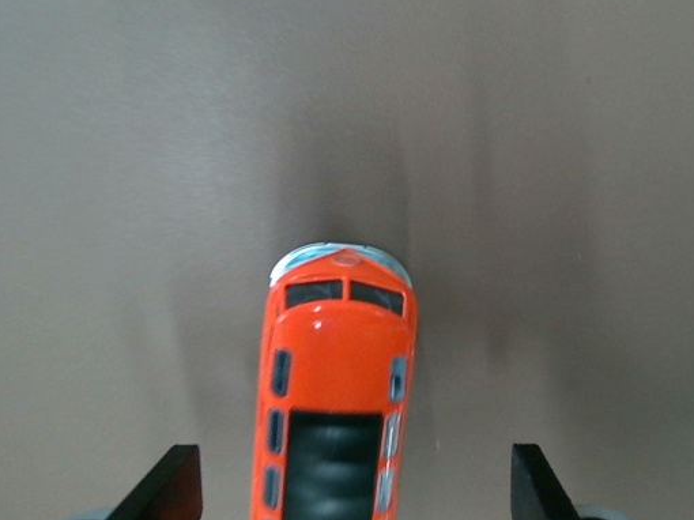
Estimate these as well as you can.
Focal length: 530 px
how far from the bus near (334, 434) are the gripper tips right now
1.4 cm.
